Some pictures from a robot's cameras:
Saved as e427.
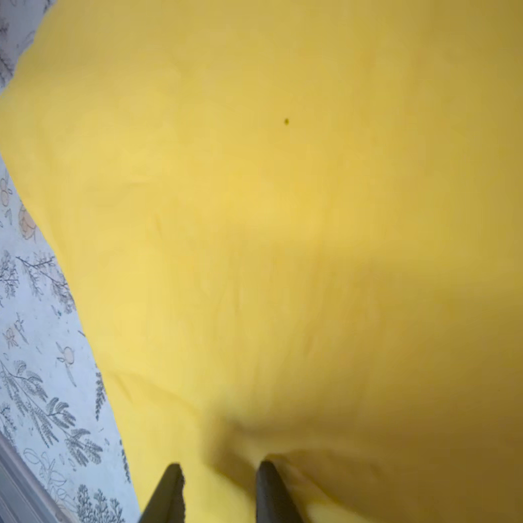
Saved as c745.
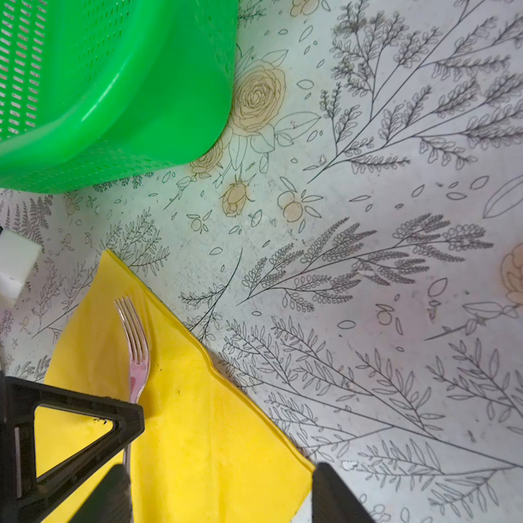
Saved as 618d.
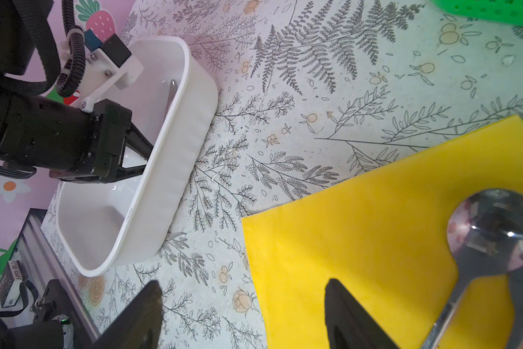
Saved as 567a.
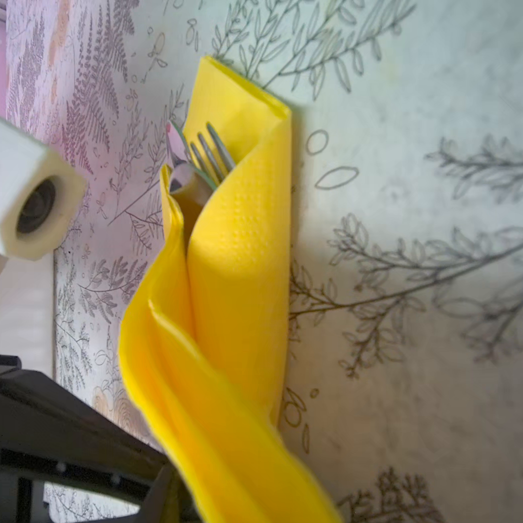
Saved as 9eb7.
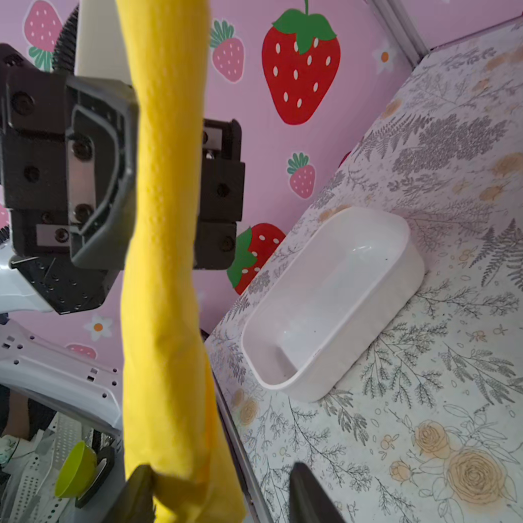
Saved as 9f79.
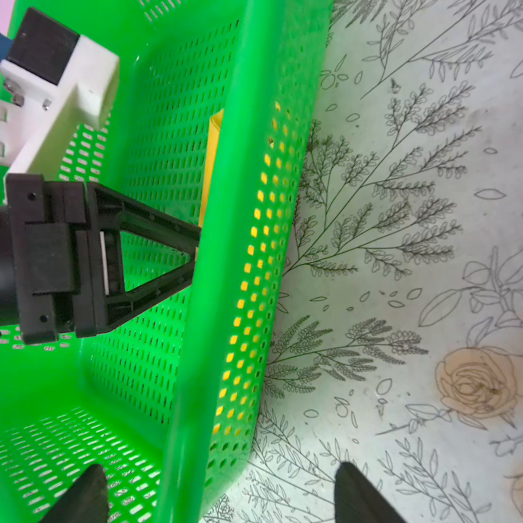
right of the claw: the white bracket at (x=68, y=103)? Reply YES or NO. NO.
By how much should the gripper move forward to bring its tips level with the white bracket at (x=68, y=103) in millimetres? Around 124 millimetres.
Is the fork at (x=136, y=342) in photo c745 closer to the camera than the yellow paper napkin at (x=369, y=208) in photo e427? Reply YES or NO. NO.
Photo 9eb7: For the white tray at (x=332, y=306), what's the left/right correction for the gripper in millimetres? 163 millimetres right.
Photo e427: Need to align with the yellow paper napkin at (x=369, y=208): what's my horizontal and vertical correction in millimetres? 31 millimetres right, 71 millimetres up.
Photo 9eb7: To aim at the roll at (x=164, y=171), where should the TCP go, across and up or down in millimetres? 9 millimetres left, 78 millimetres up.
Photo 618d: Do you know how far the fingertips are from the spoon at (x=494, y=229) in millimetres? Around 134 millimetres.
